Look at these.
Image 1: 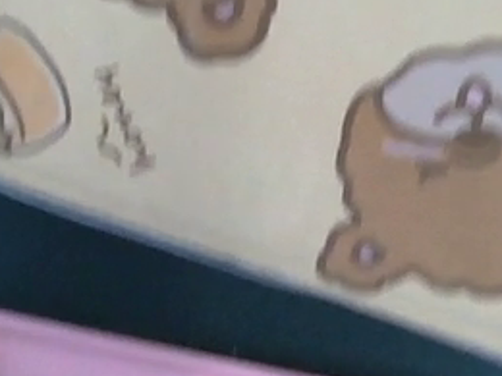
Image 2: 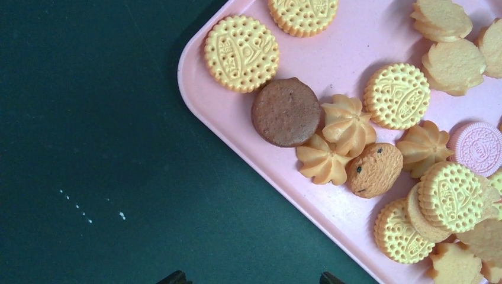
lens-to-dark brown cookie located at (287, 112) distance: 161 mm.
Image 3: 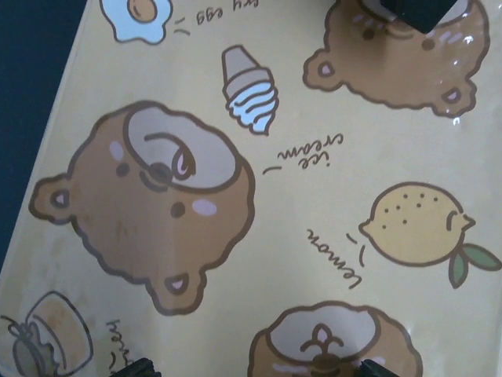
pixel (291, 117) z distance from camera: 127 mm.
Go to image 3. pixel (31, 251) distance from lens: 135 mm.
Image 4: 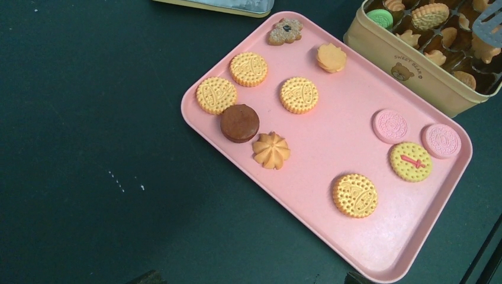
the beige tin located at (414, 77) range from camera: 317 mm.
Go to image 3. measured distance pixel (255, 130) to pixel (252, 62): 27 mm.
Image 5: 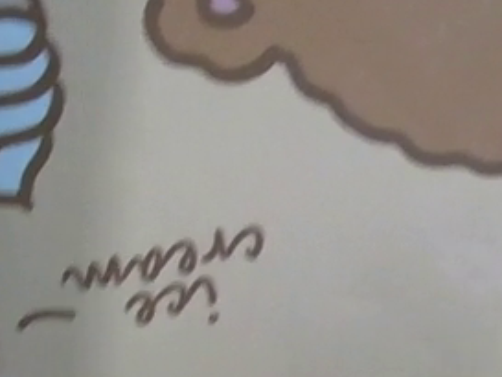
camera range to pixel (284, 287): 135 mm.
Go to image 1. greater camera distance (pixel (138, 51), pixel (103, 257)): Pixel (103, 257).
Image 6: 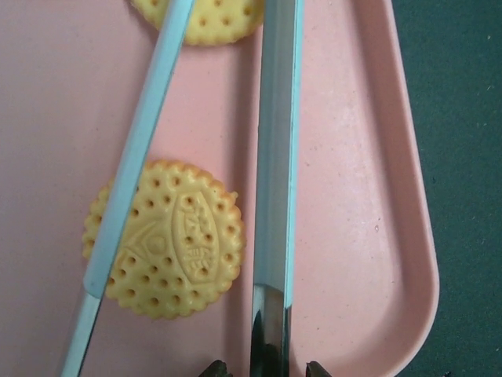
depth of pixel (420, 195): 106 mm.
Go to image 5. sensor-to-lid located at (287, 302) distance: 134 mm.
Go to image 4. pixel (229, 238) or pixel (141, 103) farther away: Pixel (141, 103).
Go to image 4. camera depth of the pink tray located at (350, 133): 311 mm.
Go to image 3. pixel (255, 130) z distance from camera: 129 mm.
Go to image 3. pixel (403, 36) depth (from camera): 124 mm.
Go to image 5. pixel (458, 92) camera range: 144 mm.
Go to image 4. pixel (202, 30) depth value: 350 mm.
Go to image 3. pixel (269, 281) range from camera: 118 mm.
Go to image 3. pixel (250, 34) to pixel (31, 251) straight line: 121 mm.
